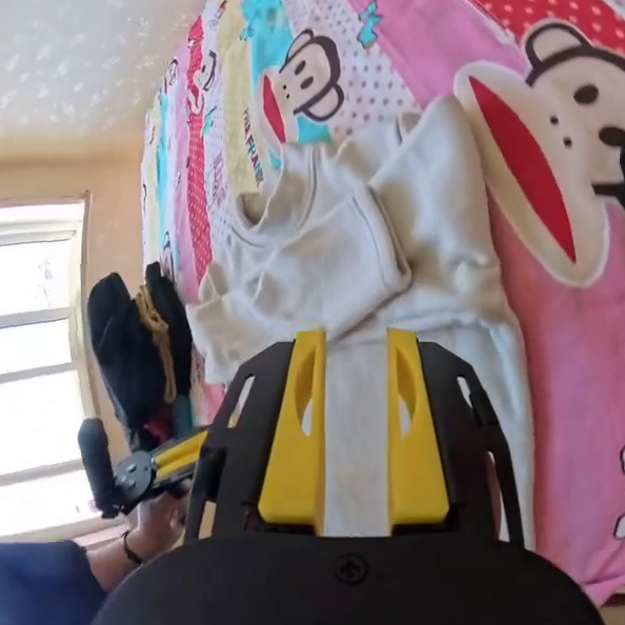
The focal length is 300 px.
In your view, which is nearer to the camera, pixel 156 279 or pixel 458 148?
pixel 458 148

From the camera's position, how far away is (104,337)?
21.78 inches

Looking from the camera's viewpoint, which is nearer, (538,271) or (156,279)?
(538,271)

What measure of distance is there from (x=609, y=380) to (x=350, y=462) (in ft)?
0.77

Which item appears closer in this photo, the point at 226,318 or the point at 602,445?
the point at 602,445

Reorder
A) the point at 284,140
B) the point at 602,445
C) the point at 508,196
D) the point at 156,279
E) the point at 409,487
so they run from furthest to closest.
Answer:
1. the point at 156,279
2. the point at 284,140
3. the point at 508,196
4. the point at 602,445
5. the point at 409,487

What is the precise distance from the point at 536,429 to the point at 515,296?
0.289 feet

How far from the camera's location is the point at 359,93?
26.4 centimetres

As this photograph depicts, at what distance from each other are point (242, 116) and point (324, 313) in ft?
1.25

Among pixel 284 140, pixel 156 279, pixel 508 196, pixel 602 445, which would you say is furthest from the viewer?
pixel 156 279

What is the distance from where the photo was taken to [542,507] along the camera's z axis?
0.13m

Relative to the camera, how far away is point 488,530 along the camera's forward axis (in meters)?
0.04

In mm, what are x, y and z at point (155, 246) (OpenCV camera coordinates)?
(-498, -213, 866)

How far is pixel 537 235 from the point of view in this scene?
14.9cm

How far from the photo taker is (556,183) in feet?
0.45

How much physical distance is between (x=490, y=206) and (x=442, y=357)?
0.453ft

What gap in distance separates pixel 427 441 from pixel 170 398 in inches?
28.47

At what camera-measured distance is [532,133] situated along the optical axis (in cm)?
14.3

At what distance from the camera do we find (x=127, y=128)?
116.6 centimetres

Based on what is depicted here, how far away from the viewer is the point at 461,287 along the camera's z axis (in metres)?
0.17

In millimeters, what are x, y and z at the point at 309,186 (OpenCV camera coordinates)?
(-5, -128, 290)

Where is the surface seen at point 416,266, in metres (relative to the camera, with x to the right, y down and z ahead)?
(0.072, -0.033, 0.200)

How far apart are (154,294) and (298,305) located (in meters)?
0.58
